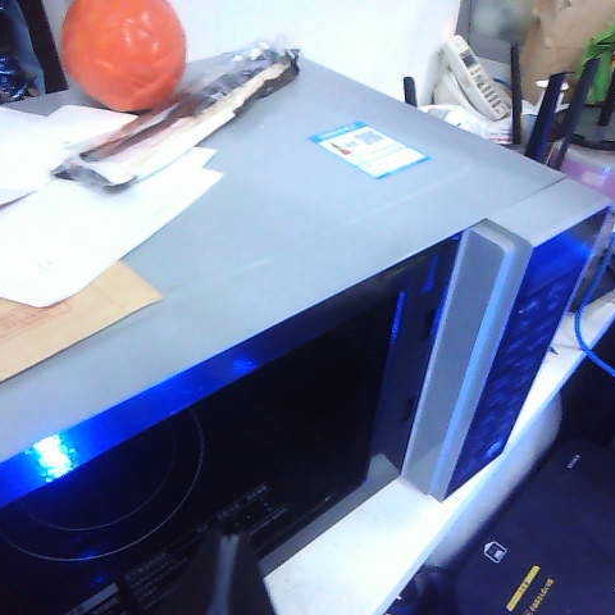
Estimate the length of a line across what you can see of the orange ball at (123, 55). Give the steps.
Physical size ~ 7.2 cm
Endpoints: (62, 55), (185, 55)
Apparent size = 185 - 62 = 123 px
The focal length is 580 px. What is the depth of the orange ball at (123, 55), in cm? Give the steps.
Distance from the camera = focal length * physical size / apparent size = 580 * 7.2 / 123 = 34.0 cm
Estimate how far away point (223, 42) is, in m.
0.635
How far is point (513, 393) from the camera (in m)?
0.398
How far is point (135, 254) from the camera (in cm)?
26.5
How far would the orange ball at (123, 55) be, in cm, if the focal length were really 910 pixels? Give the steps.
Distance from the camera = focal length * physical size / apparent size = 910 * 7.2 / 123 = 53.3 cm
